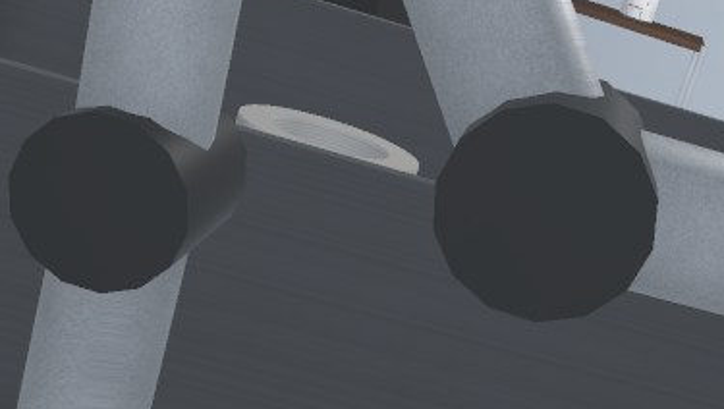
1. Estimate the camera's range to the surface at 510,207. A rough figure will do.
It's roughly 326 millimetres from the lens.
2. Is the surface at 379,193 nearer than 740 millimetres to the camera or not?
yep
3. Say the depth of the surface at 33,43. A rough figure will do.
About 916 millimetres from the camera.
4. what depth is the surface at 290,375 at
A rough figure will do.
It's about 549 millimetres away.
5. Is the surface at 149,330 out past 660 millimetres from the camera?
nope
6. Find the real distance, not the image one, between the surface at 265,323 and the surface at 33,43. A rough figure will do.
About 449 millimetres, straight-line.
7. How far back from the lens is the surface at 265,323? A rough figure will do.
Roughly 542 millimetres.
